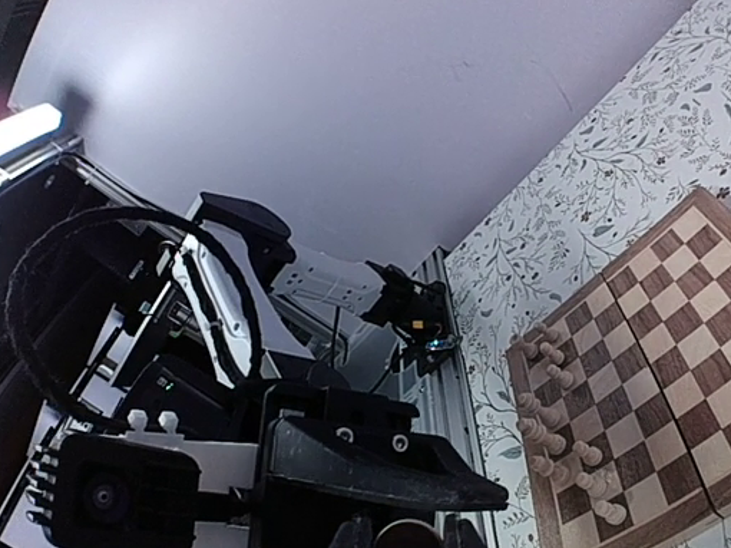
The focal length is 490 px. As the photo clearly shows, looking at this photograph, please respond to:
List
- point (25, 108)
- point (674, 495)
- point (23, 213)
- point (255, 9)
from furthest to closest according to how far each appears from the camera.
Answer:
point (23, 213)
point (25, 108)
point (255, 9)
point (674, 495)

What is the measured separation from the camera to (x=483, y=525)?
433mm

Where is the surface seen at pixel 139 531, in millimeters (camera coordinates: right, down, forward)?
(-72, 79, 127)

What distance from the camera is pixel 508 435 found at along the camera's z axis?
0.486m

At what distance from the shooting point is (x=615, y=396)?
1.197 feet

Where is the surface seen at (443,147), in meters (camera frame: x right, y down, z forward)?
(0.138, -0.228, 0.851)

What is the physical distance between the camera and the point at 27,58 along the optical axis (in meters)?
0.753

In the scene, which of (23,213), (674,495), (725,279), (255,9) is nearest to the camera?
(674,495)

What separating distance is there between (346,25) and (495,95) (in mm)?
284

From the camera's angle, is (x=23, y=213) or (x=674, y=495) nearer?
(x=674, y=495)

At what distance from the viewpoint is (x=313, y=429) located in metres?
0.151

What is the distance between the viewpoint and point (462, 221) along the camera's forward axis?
92.2 centimetres

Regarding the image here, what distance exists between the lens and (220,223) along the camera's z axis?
17.23 inches

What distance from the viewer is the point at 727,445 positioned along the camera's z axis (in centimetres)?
25.1

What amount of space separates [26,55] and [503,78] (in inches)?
36.26

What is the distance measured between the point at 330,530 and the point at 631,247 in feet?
1.408

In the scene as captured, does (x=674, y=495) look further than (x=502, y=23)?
No

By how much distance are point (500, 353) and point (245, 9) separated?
67.7 centimetres

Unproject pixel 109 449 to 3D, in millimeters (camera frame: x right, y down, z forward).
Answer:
(-78, 52, 127)

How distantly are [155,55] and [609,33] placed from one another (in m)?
0.810

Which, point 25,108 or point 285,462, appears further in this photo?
point 25,108

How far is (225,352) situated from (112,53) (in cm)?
72.3

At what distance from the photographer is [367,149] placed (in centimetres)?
85.9
